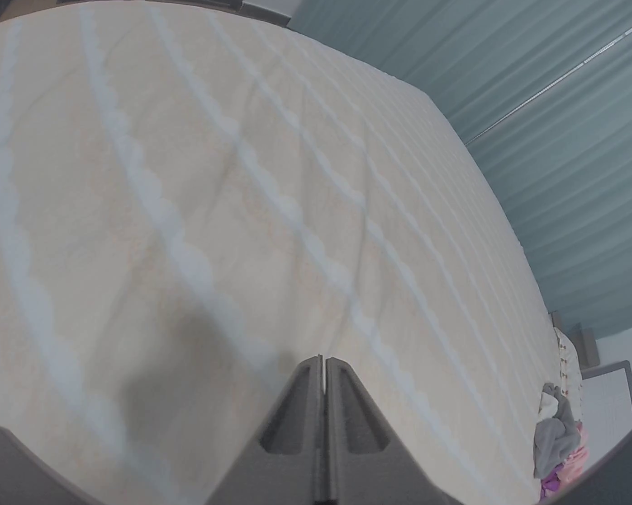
<question>Which is more close to camera, the spot at pixel <179, 357> or the spot at pixel <379, 324>? Tell me briefly.</question>
<answer>the spot at pixel <179, 357></answer>
<question>Give me the depth of the spot at pixel <255, 421>. I need it in cm. Tell me briefly.</question>
<answer>The depth is 10.3 cm.</answer>
<question>The spot at pixel <207, 156> is it farther from camera than the spot at pixel <411, 295>?</question>
<answer>No</answer>
